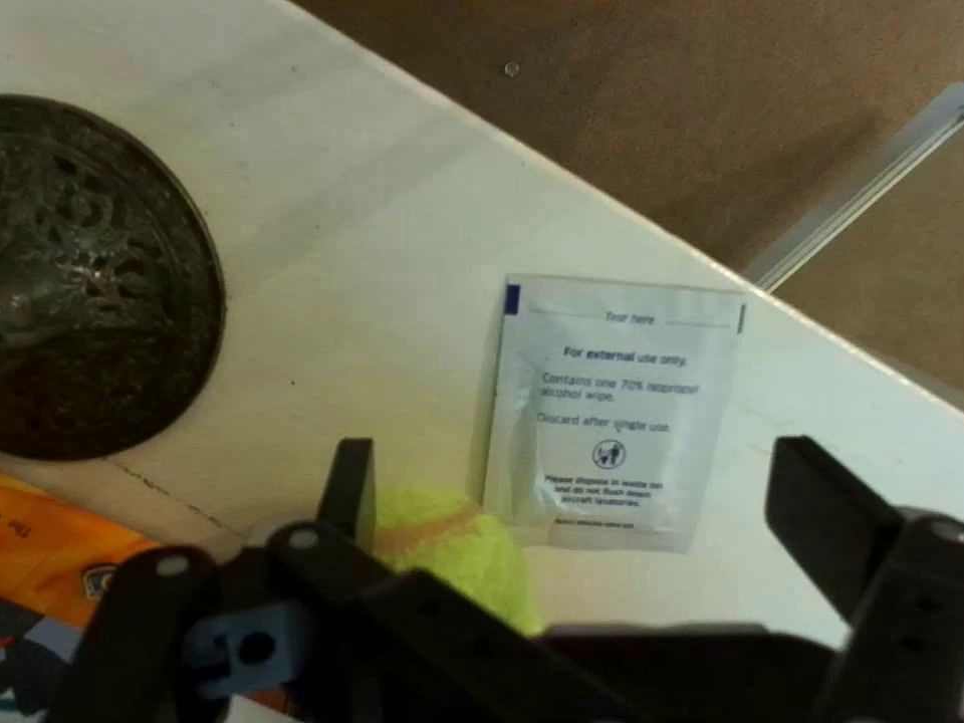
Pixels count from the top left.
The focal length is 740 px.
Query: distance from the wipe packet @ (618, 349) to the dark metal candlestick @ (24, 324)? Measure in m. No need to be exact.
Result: They're about 0.14 m apart.
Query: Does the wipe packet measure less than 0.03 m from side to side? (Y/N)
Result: N
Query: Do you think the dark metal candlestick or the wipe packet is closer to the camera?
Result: The dark metal candlestick is closer.
